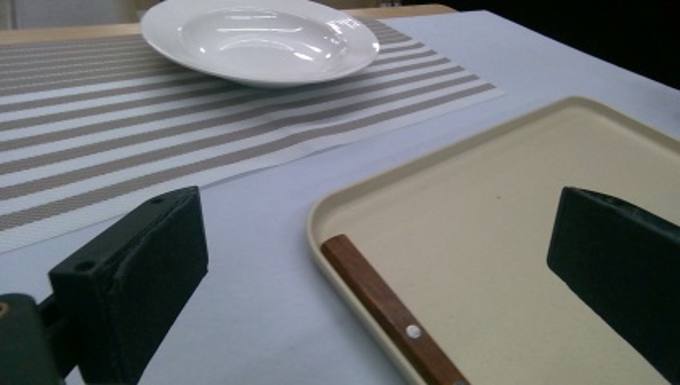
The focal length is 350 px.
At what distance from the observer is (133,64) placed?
0.999 ft

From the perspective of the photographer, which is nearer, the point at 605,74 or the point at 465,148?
the point at 465,148

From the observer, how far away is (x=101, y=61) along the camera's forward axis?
0.302 metres

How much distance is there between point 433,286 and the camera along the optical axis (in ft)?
0.612

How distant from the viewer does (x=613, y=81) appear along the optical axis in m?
0.477

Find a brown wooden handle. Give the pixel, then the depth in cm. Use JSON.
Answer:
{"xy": [385, 308], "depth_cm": 15.7}

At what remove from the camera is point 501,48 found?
19.57 inches

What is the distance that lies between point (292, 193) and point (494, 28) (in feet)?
1.708

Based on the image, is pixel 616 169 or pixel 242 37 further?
pixel 242 37

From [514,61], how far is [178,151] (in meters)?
0.444

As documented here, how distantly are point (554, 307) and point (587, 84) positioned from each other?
0.393 m

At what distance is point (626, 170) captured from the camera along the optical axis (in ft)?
1.002

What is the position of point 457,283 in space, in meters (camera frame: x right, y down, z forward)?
(0.064, 0.049, 0.190)

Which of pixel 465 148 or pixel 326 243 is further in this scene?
pixel 465 148

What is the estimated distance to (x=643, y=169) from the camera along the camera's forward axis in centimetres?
31.2

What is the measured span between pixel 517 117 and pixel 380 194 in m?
0.179

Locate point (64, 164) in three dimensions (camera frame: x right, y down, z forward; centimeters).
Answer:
(-16.6, -1.7, 20.9)

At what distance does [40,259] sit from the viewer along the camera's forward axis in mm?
165
